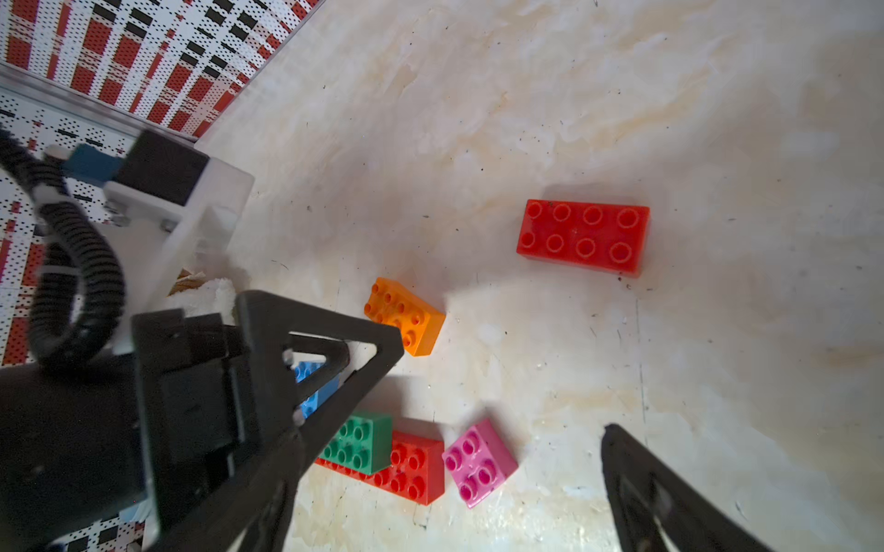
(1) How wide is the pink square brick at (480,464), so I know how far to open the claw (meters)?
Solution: roughly 0.036 m
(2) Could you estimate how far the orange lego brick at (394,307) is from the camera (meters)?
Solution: roughly 0.243 m
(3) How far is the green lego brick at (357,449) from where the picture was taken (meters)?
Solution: roughly 0.217 m
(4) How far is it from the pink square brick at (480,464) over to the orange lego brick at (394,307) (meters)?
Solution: roughly 0.117 m
